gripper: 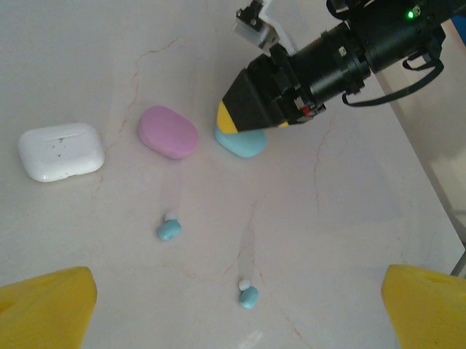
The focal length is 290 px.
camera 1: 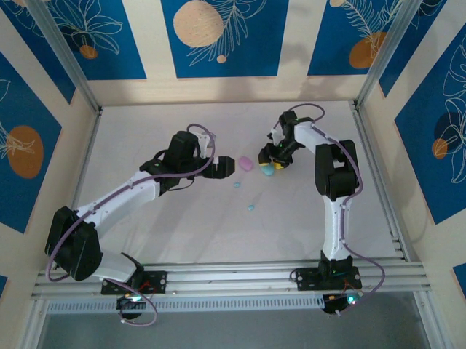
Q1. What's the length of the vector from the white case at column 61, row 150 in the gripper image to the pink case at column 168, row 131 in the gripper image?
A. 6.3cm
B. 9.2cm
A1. B

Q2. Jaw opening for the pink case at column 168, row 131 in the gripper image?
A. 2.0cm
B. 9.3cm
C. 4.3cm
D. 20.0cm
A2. C

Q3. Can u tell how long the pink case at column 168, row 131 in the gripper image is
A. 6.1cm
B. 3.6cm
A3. A

